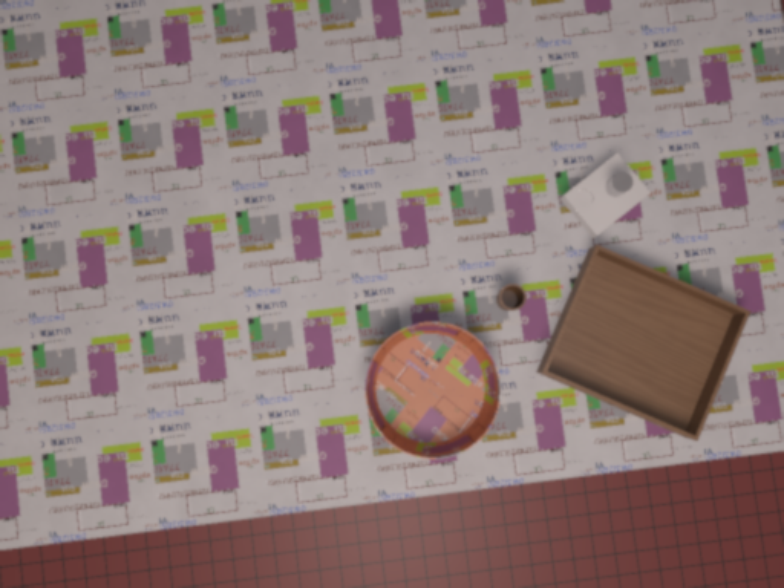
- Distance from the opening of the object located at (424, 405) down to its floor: 7.0 centimeters
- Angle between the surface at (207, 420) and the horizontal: 0°
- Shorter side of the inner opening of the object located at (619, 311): 18.0 centimeters
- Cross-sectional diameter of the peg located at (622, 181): 2.9 centimeters
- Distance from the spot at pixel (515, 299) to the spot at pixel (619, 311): 14.7 centimeters
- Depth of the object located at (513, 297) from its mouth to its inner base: 5.4 centimeters
